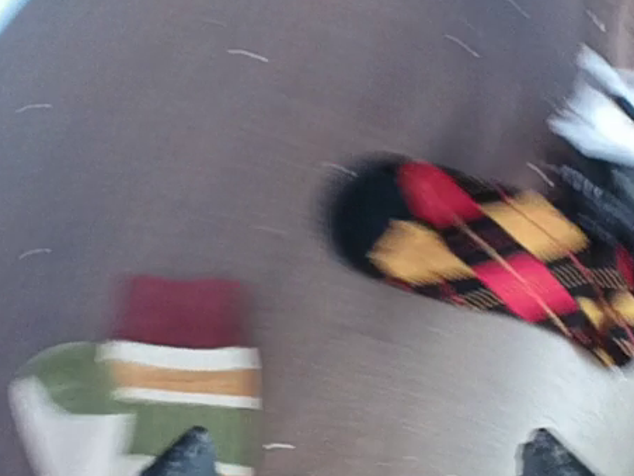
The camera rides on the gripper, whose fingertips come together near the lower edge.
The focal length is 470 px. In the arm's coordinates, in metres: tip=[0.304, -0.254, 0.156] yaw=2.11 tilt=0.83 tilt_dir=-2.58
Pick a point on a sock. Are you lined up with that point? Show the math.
Sock: at (101, 409)
Spot straight below the gripper: (375, 425)
Error right in the picture ~ -0.149 m
Error up in the picture ~ -0.003 m
Picture right, in the arm's axes = (cos(yaw), sin(yaw)) = (cos(2.11), sin(2.11)) = (-0.513, 0.858)
Picture up, in the arm's axes = (-sin(yaw), cos(yaw)) = (-0.858, -0.513)
Move = error right * picture right + error up * picture up = -0.149 * (-0.513, 0.858) + (-0.003) * (-0.858, -0.513) = (0.079, -0.126) m
Target = tip + move = (0.304, -0.254) + (0.079, -0.126) = (0.383, -0.380) m
Length of the move = sqrt(0.079**2 + (-0.126)**2) = 0.149 m
Lined up (within 0.02 m)? 0.149 >= 0.02, so no
